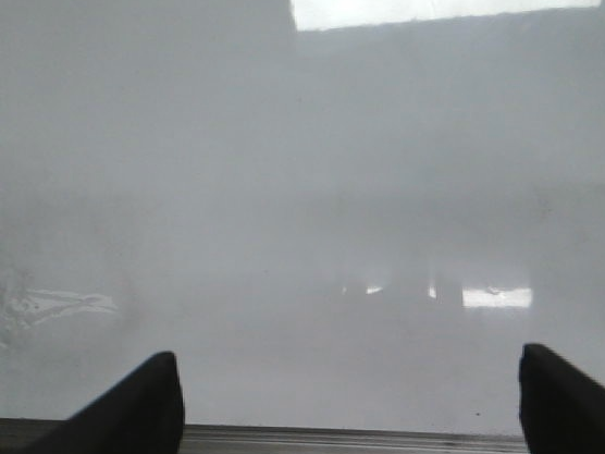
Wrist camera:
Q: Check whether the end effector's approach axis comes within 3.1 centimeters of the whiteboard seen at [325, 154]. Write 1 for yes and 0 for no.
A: 1
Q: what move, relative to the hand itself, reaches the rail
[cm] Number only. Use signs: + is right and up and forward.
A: [0.6, -14.6, 14.7]
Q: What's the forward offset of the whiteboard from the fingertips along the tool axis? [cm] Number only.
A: 21.3
